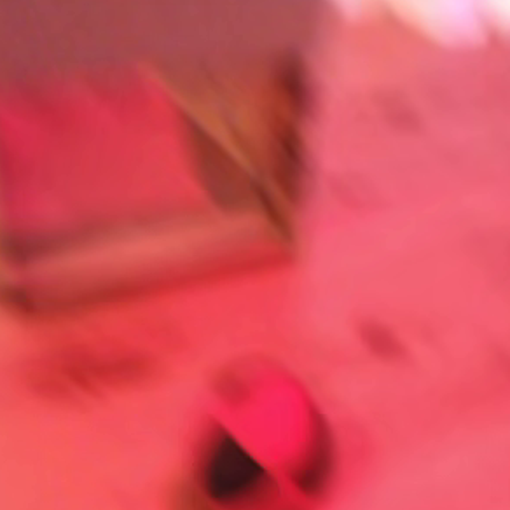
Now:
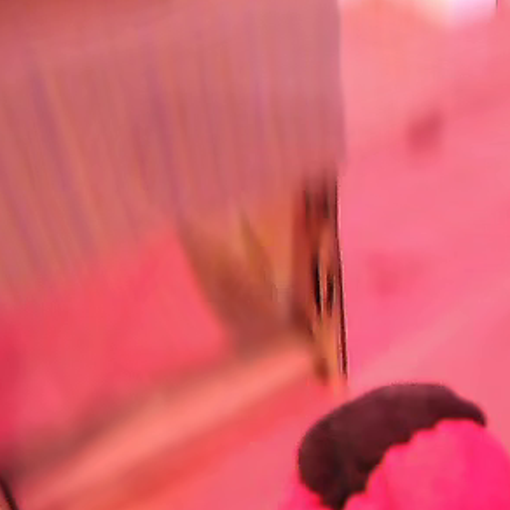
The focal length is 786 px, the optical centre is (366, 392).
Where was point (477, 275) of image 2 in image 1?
[425, 204]
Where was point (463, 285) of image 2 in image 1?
[412, 209]
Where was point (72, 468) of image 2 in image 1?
[63, 260]
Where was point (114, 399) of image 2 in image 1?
[108, 219]
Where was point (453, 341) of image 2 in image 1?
[394, 242]
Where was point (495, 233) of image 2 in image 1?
[447, 181]
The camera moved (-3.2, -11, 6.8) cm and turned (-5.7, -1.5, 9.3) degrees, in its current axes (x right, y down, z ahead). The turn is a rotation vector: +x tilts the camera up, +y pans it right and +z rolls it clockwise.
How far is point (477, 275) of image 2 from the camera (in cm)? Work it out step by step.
Match in image 1: (425, 204)
Lens distortion: small
Corrected for the turn = (425, 204) rotated by (5.7, 1.5, -9.3) degrees = (409, 110)
Disparity in y = 110 − 275 = -165 px
Pixels from centre = 110 − 392 = -282 px
Depth = (focal length × move down − pixels from centre × move ahead) / disparity = (786 × (-11) − (-282) × 6.8) / (-165) = (-8646 − (-1917.6)) / (-165) = -6728.4 / (-165) = 40.8 cm
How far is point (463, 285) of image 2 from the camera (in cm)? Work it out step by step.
Match in image 1: (412, 209)
Lens distortion: small
Corrected for the turn = (412, 209) rotated by (5.7, 1.5, -9.3) degrees = (397, 117)
Disparity in y = 117 − 285 = -168 px
Pixels from centre = 117 − 392 = -275 px
Depth = (focal length × move down − pixels from centre × move ahead) / disparity = (786 × (-11) − (-275) × 6.8) / (-168) = (-8646 − (-1870)) / (-168) = -6776 / (-168) = 40.3 cm
